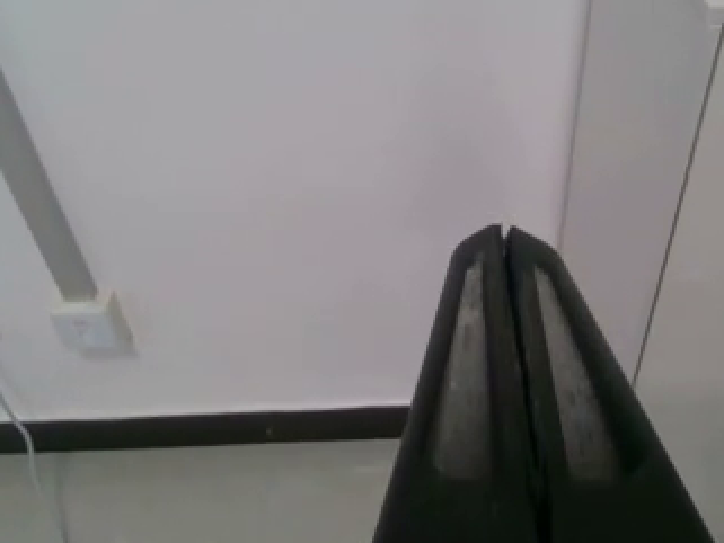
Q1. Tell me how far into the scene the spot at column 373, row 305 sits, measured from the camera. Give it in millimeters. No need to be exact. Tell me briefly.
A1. Roughly 820 mm from the viewpoint.

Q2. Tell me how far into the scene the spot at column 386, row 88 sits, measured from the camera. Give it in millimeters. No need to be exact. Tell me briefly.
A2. Roughly 656 mm from the viewpoint.

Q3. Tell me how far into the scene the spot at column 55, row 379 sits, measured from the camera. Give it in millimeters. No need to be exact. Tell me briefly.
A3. Roughly 906 mm from the viewpoint.

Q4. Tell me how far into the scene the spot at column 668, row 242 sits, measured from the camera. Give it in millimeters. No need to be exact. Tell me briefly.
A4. Roughly 432 mm from the viewpoint.

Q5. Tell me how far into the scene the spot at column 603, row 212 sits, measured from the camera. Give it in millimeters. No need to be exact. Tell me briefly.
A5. Roughly 577 mm from the viewpoint.

